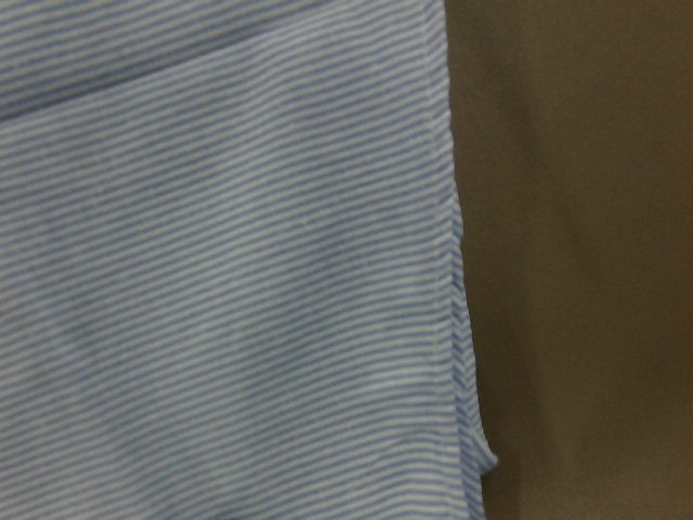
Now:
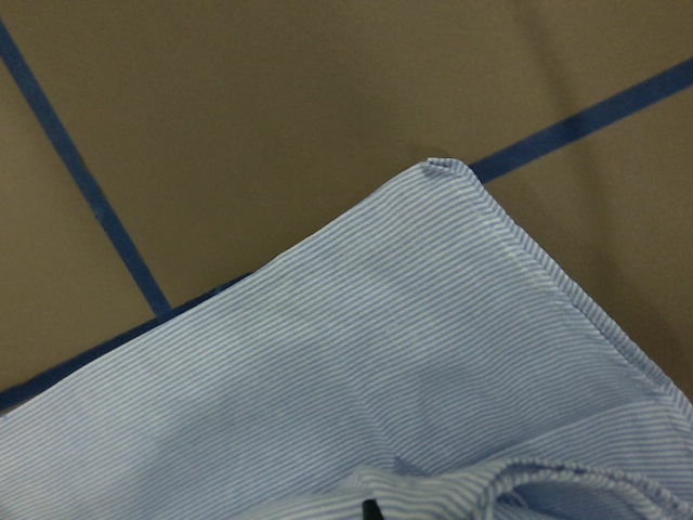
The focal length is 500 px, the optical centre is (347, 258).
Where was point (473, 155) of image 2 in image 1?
out of view
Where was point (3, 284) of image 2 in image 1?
out of view
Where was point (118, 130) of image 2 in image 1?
out of view
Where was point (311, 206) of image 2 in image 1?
out of view
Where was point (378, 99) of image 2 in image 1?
out of view
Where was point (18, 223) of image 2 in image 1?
out of view
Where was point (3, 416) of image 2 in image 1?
out of view
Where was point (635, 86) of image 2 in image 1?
out of view
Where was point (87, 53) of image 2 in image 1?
out of view
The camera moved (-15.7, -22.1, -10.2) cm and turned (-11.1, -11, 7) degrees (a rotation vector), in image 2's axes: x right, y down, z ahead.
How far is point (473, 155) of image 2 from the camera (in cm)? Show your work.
In image 1: out of view, so can't triangulate
Depth by eye ≈ 20.1 cm
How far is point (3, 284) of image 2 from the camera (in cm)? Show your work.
In image 1: out of view, so can't triangulate
Depth by eye ≈ 24.4 cm
